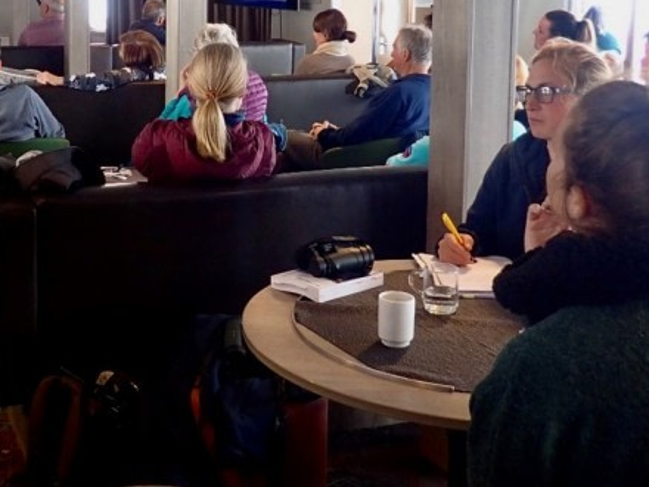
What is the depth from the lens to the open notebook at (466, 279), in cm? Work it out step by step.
Edge pixels: (412, 258), (511, 262)
Real size across the view ≈ 24.7 cm
Apparent size = √((511 - 412)² + (262 - 258)²) = 99 px
Focal length ≈ 1010 px
Distance = focal length × real size / apparent size = 1010 × 24.7 / 99 = 252.0 cm
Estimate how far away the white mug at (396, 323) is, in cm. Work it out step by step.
Edge pixels: (396, 290), (396, 349)
Real size across the view ≈ 12.2 cm
Apparent size = 349 - 290 = 59 px
Distance = focal length × real size / apparent size = 1010 × 12.2 / 59 = 208.8 cm
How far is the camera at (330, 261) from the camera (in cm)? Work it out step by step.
Edge pixels: (296, 258), (375, 258)
Real size across the view ≈ 19.5 cm
Apparent size = 375 - 296 = 79 px
Distance = focal length × real size / apparent size = 1010 × 19.5 / 79 = 249.3 cm
